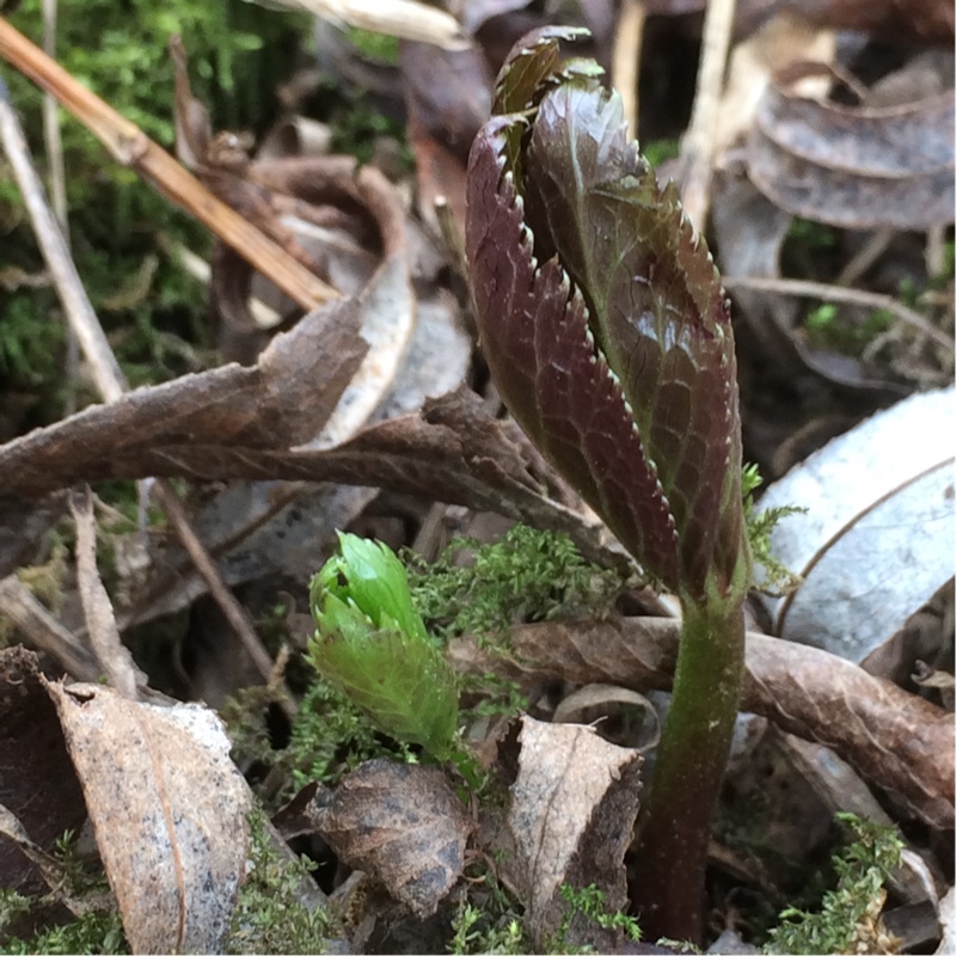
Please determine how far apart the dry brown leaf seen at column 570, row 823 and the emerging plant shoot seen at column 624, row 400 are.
0.03 m.
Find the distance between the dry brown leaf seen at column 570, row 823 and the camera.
0.11 m.
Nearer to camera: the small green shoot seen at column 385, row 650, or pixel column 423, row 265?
The small green shoot seen at column 385, row 650.
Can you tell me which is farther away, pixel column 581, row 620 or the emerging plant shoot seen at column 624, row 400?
Pixel column 581, row 620.
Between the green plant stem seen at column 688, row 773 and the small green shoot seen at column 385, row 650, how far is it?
0.03 m.
